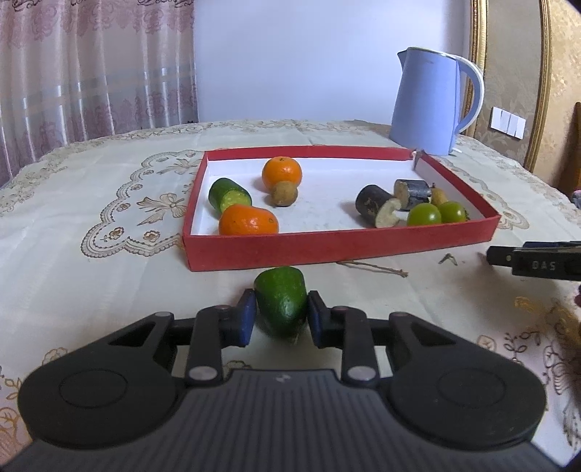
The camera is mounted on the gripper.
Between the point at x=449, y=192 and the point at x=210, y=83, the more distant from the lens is the point at x=210, y=83.
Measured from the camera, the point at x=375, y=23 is 0.809 metres away.
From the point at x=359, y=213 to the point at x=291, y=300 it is 0.165 metres.
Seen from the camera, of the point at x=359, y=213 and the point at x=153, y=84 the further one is the point at x=153, y=84.
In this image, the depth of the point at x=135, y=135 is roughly 0.540 metres.
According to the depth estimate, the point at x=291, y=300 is 0.139 metres from the camera.
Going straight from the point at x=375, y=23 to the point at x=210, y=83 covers 0.811 metres.
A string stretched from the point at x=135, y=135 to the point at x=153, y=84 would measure 0.649 metres.
